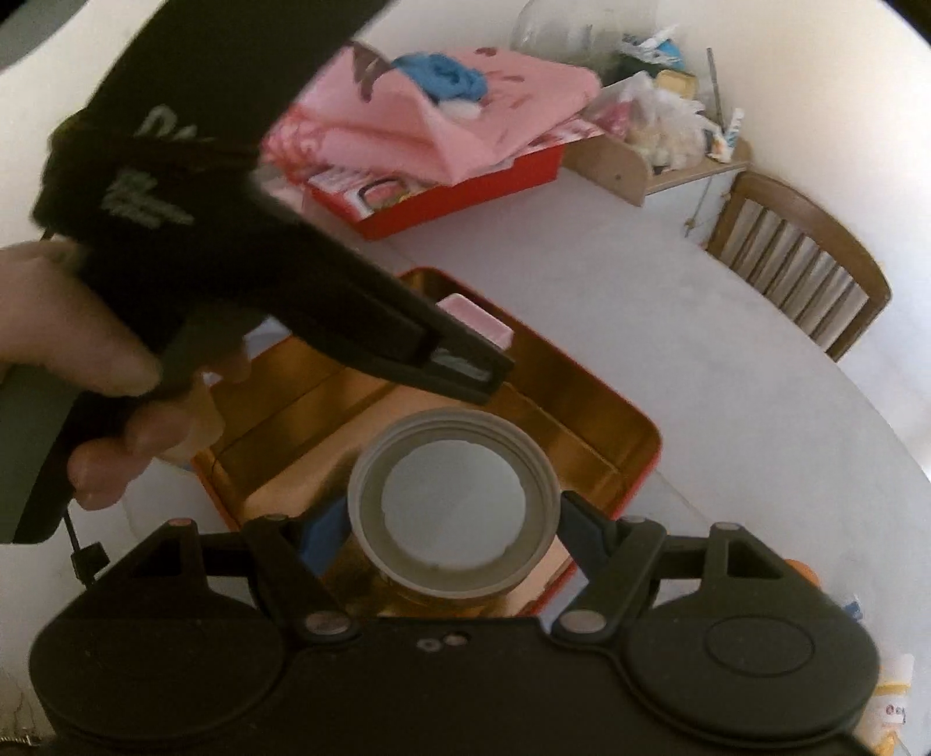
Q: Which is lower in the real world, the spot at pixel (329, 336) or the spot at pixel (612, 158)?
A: the spot at pixel (612, 158)
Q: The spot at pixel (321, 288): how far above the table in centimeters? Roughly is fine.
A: ~17 centimeters
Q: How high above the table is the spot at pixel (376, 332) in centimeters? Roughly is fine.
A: ~16 centimeters
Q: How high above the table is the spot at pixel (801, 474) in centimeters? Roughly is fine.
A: ~0 centimeters
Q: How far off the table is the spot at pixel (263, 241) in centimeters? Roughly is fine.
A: ~18 centimeters
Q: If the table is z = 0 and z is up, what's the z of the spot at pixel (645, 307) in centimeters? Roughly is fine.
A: ~0 centimeters
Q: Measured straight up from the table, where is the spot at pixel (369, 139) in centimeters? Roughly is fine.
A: ~12 centimeters
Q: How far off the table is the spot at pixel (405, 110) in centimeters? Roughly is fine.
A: ~15 centimeters
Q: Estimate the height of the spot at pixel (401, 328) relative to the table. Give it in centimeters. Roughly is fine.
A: ~16 centimeters
